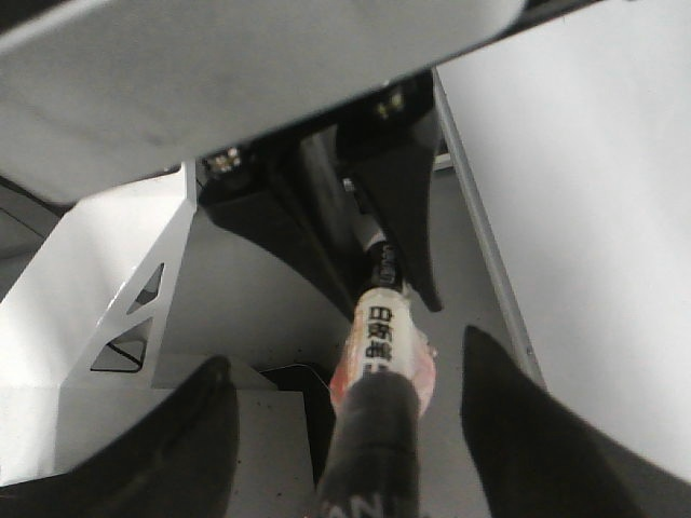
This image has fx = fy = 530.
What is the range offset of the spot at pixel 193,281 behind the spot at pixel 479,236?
Estimated 84.7 cm.
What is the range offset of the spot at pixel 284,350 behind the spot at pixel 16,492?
Estimated 83.6 cm.
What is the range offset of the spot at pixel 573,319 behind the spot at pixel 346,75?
Estimated 29.5 cm.
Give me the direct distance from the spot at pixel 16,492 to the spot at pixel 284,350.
Close to 84.3 cm.
